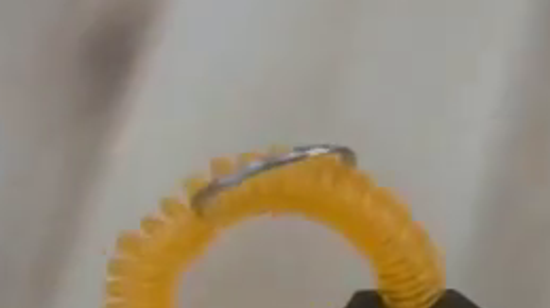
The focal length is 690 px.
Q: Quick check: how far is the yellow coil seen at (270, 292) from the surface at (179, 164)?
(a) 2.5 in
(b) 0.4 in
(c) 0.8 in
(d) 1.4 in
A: d
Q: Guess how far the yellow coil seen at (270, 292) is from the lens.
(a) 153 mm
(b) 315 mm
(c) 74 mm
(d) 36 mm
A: a
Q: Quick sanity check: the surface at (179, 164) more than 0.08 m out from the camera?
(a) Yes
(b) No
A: a
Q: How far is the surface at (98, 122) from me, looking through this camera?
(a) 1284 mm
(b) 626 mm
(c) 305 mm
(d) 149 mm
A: d
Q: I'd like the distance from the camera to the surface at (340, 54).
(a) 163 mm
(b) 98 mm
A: a
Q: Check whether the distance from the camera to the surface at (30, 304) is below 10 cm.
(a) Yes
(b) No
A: b
